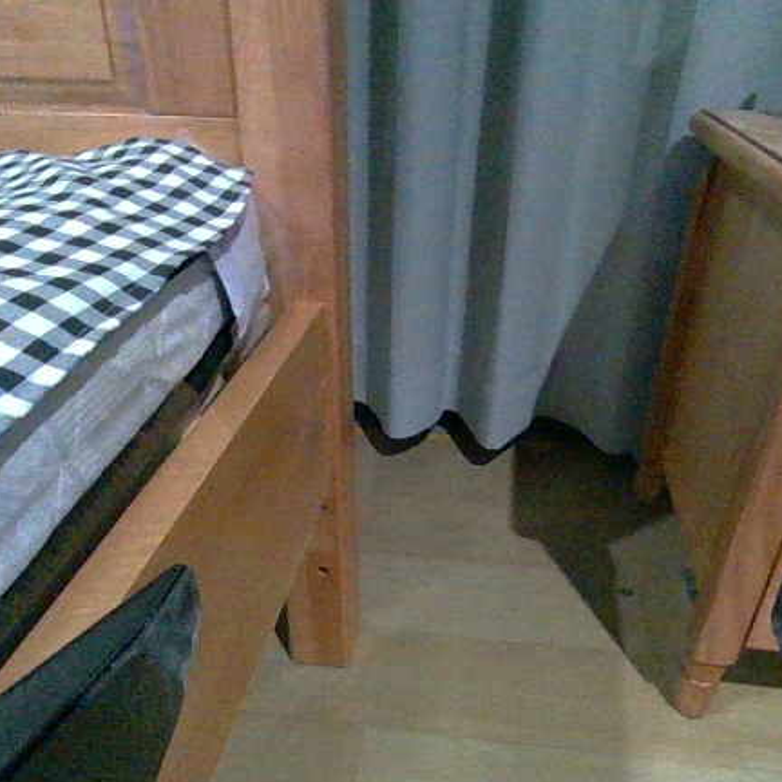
Is the checked black-and-white sheet at (4,274) to the gripper's left or to its right? -> Left.
Estimate depth: the checked black-and-white sheet at (4,274). -> 11.4 inches.
